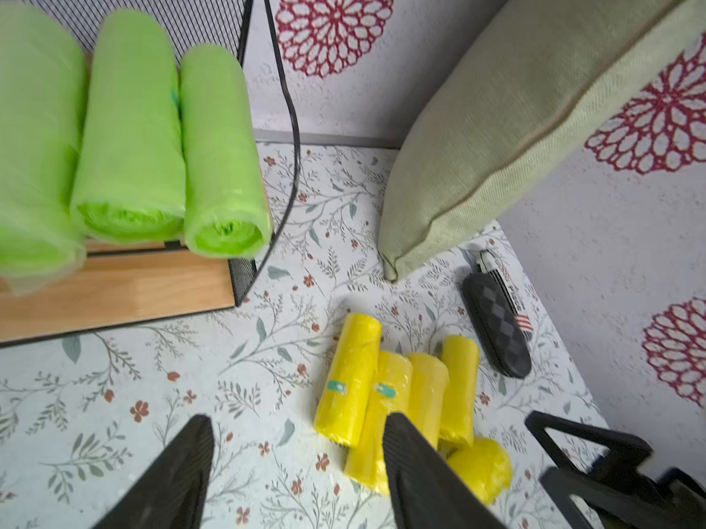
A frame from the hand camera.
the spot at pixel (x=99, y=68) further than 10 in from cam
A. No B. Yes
A

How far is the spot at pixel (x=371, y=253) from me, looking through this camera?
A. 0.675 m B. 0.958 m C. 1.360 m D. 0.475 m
D

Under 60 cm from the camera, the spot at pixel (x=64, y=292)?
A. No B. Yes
B

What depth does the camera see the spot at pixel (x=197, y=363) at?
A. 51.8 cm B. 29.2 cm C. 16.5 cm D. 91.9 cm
B

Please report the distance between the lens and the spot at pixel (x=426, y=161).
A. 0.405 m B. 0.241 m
A

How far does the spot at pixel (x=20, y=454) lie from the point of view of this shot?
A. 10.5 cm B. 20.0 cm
B

